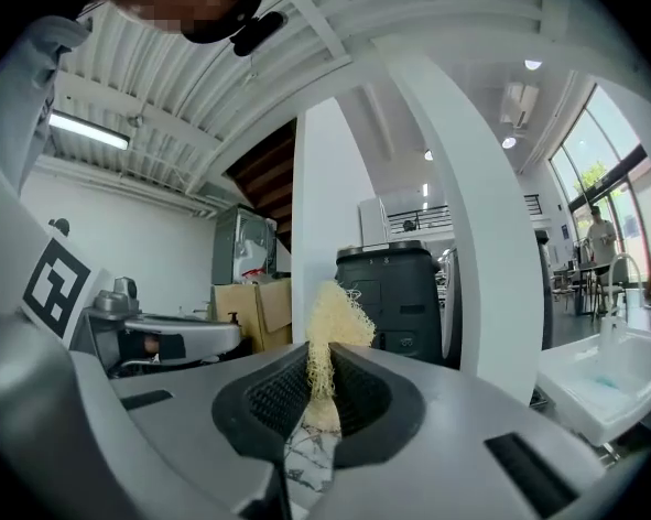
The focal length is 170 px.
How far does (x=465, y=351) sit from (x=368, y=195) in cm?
295.2

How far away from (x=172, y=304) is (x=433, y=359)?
3742mm

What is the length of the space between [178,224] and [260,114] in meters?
2.714

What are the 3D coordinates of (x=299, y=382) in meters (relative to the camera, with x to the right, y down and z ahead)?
(-0.016, 0.076, 0.089)

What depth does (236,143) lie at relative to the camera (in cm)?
154.5

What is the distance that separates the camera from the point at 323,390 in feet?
0.319

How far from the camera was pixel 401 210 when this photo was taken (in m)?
5.793

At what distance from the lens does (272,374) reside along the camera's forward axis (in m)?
0.066

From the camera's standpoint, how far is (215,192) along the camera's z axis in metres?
2.425

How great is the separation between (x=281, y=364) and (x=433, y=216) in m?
6.841

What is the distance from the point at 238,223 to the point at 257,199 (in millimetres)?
1117

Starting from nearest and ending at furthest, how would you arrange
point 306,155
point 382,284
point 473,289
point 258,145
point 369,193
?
point 473,289, point 382,284, point 306,155, point 258,145, point 369,193

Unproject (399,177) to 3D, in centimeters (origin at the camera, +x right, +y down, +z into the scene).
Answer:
(243.6, -270.9, 490.3)

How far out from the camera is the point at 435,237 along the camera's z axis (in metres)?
5.151

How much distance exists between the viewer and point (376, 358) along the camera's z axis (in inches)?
3.12

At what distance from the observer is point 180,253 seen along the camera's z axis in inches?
101.17

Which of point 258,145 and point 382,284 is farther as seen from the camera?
point 258,145

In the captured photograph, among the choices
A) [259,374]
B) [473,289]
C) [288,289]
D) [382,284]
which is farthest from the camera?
[288,289]

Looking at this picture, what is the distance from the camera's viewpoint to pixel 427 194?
16.916ft

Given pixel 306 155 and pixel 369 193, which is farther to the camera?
pixel 369 193

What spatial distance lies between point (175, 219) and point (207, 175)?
1382 mm

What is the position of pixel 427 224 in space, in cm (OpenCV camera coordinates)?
(376.3, -131.8, 548.8)
